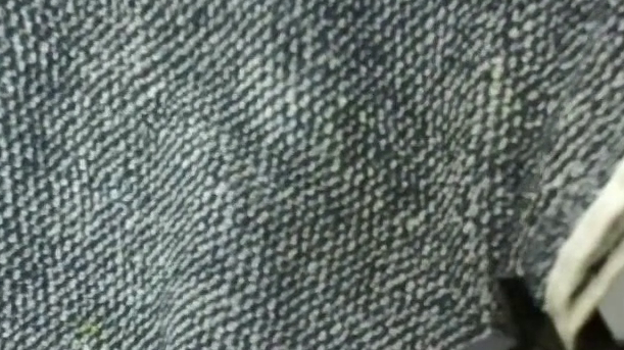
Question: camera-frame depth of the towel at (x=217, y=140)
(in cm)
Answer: Estimated at 17.3 cm.

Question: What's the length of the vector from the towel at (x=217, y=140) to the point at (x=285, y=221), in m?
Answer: Around 0.024 m.

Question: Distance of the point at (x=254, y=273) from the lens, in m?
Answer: 0.177 m or so.

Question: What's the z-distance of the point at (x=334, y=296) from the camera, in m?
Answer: Close to 0.176 m.

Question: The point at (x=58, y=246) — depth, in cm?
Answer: Estimated at 18.7 cm.

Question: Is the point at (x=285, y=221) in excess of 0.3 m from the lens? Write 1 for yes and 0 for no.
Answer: 0

